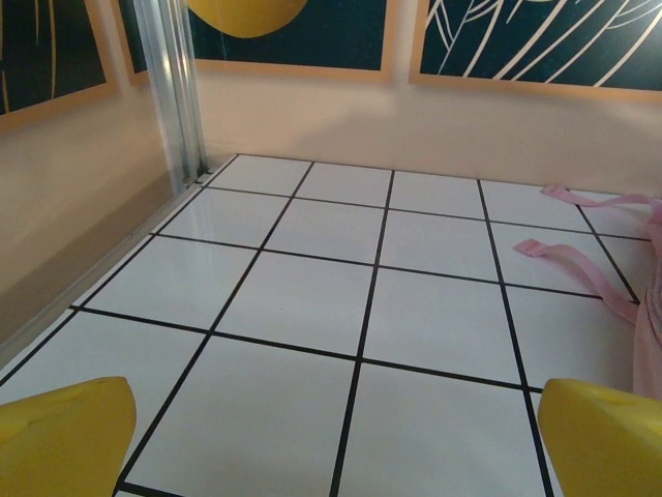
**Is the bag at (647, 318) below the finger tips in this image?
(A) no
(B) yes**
A

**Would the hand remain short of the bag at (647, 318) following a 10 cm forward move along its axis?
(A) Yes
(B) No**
A

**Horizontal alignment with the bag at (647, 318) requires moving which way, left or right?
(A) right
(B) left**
A

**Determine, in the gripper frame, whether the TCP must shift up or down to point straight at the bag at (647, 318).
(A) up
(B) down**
B

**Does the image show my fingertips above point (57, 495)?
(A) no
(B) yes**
B

